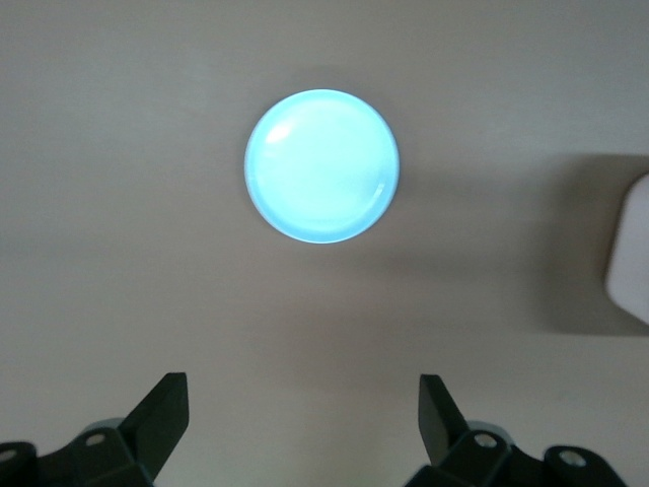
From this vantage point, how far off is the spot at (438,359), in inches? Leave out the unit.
22.6
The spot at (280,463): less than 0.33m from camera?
Nope
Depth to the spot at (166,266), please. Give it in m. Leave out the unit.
0.523
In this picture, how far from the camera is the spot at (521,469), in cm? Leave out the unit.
10.0
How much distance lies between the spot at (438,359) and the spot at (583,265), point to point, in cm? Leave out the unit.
24.2
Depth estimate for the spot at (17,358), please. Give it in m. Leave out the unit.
0.548
